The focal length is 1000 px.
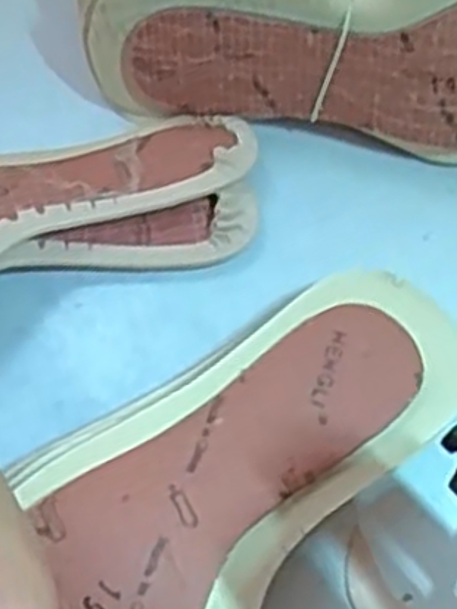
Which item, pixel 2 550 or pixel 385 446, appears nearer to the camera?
pixel 2 550

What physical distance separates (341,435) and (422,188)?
152 millimetres

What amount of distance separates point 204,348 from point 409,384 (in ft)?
0.302

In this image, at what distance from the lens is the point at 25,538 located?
0.262 meters

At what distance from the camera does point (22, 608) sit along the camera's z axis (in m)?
0.257

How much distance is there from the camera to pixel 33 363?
17.87 inches

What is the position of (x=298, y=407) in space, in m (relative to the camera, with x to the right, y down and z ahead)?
(0.027, 0.039, 0.391)

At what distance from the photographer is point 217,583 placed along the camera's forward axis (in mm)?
353

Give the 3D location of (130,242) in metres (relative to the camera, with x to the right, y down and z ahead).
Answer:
(-0.045, -0.029, 0.464)

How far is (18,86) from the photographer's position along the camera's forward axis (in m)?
0.565

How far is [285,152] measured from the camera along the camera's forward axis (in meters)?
0.487

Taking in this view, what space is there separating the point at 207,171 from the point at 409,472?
0.162 meters

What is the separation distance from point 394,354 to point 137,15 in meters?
0.195

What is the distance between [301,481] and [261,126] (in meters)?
0.188

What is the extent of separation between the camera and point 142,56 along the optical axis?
46.5 centimetres

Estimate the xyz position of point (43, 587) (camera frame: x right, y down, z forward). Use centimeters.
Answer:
(-4.6, 7.0, 26.3)

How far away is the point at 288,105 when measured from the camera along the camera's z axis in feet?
1.545

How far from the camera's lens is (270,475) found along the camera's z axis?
14.81 inches

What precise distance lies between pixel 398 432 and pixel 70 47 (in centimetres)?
30.2
